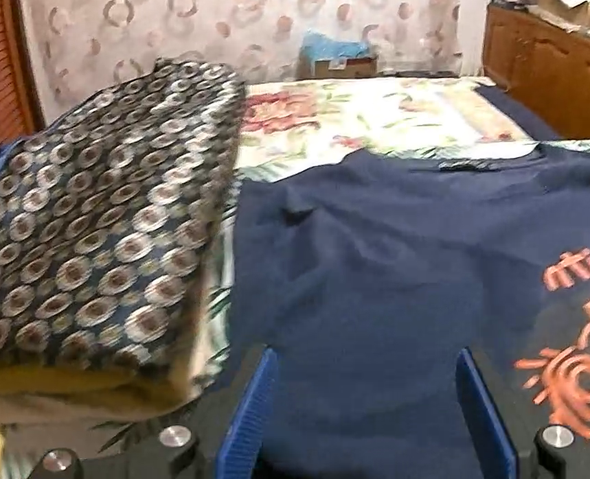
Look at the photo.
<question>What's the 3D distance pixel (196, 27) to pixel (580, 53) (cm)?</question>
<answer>173.0 cm.</answer>
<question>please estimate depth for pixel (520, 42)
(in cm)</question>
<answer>173.0 cm.</answer>
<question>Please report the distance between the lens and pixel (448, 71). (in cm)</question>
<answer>206.5 cm.</answer>
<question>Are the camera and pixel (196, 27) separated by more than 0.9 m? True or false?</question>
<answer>True.</answer>
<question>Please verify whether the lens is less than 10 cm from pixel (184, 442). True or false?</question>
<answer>True.</answer>
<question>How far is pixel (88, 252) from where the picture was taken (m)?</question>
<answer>0.187 m.</answer>
